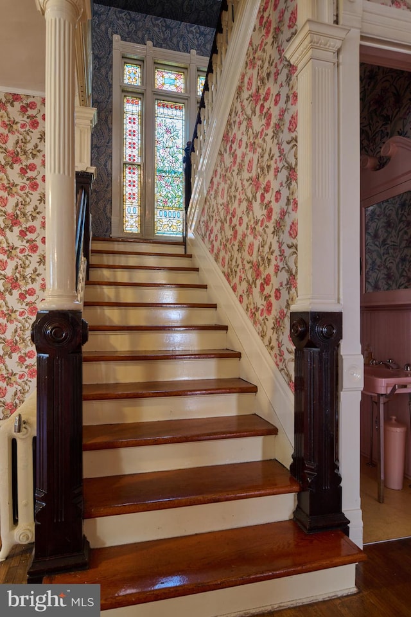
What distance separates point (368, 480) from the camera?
2.59 meters

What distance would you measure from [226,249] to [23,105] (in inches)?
75.3

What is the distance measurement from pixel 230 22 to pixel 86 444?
9.98ft

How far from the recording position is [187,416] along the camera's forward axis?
2.14m

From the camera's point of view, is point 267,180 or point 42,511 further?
point 267,180

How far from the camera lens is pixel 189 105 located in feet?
17.0

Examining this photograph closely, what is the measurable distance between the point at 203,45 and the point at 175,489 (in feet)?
17.9

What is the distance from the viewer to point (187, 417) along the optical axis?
7.01 ft

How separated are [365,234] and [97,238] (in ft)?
7.87

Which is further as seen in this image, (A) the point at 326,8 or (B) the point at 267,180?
(B) the point at 267,180

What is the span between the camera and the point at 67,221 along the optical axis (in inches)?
59.5

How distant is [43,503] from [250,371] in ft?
4.30

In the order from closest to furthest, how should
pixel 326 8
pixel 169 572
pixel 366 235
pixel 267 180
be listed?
pixel 169 572 → pixel 326 8 → pixel 267 180 → pixel 366 235

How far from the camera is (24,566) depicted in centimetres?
171

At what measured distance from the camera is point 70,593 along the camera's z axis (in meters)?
1.33

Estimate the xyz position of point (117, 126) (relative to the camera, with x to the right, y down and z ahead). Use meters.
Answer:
(-1.09, -2.27, 4.88)

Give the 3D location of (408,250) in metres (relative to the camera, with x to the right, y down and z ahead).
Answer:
(1.38, -0.39, 2.65)

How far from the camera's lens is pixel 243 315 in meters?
2.53

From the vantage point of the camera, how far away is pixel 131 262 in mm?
3527

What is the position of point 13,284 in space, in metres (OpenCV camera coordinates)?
(-1.47, -0.18, 2.99)

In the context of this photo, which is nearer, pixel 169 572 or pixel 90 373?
pixel 169 572

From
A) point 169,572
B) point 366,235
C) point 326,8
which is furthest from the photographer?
point 366,235

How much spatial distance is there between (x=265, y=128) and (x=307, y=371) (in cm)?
139
